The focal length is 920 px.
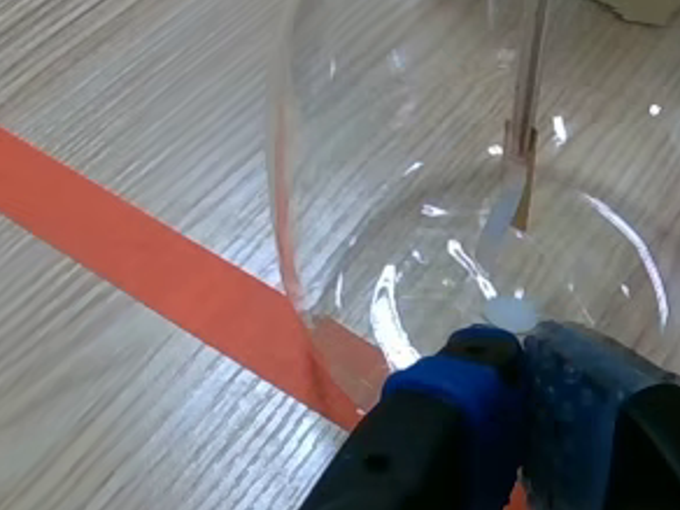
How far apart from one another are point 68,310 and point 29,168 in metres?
0.047

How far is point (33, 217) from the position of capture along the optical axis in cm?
23.1

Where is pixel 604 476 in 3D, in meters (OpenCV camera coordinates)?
(0.030, 0.025, 0.098)

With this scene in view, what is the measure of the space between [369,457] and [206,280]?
0.129 m

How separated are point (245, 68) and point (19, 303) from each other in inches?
3.48

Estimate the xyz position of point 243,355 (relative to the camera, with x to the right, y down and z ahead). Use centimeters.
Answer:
(-2.0, 2.2, 20.1)

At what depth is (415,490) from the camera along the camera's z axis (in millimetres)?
85

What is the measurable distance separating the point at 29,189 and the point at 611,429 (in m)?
0.178

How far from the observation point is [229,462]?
18.6 cm

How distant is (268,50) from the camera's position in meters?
0.262

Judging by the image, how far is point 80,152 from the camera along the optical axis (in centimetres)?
24.3

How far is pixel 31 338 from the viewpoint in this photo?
20.9 cm

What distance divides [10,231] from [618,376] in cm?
16.9

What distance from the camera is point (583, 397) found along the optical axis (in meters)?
0.103

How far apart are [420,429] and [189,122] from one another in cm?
16.7

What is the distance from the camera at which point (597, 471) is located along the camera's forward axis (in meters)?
0.101

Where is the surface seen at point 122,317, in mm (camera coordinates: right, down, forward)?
(-48, 14, 211)

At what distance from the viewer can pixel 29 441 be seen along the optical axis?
0.634 ft
